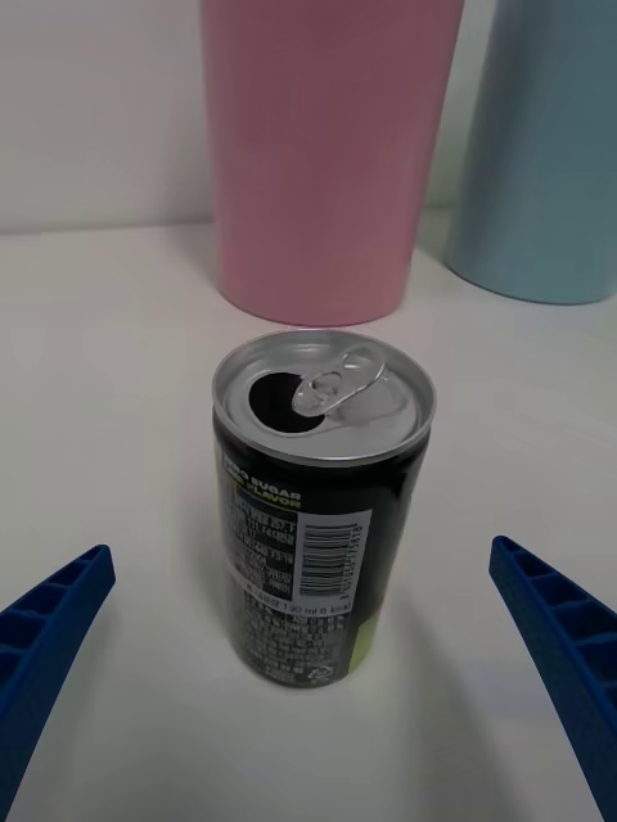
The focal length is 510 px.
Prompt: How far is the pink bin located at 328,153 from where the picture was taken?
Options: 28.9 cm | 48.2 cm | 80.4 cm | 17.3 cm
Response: 28.9 cm

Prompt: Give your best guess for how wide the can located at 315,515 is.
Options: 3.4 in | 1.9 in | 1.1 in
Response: 1.9 in

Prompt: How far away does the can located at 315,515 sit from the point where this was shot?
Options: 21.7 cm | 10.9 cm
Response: 10.9 cm

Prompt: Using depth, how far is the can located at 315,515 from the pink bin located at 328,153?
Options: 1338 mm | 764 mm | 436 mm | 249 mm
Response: 249 mm

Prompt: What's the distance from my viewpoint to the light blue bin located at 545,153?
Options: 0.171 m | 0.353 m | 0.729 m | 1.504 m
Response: 0.353 m

